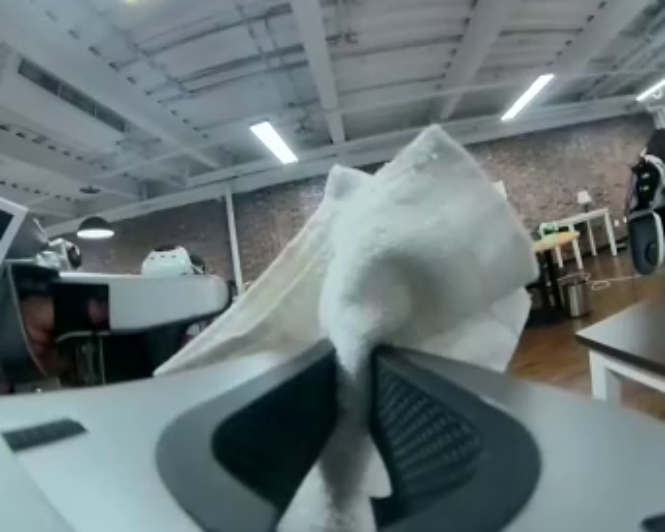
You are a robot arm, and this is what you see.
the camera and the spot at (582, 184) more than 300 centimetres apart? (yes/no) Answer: yes
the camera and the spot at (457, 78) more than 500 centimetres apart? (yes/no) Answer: no
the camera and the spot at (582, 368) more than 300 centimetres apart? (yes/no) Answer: no
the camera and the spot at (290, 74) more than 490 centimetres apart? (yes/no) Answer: no
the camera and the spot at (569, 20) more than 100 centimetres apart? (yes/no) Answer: yes
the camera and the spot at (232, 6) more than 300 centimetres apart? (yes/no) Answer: no
